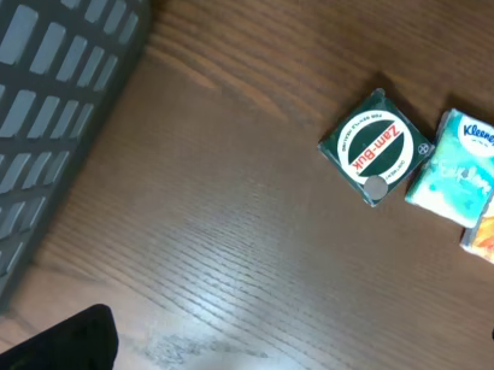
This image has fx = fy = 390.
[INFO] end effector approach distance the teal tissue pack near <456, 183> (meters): 0.18
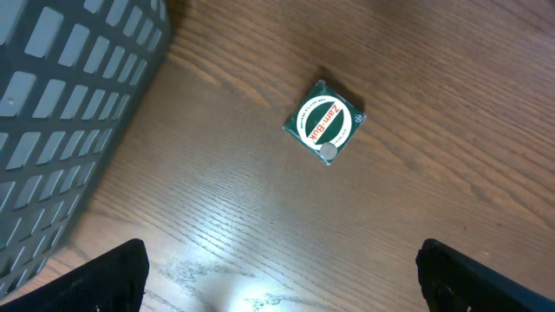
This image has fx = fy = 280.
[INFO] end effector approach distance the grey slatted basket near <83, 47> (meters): 0.12
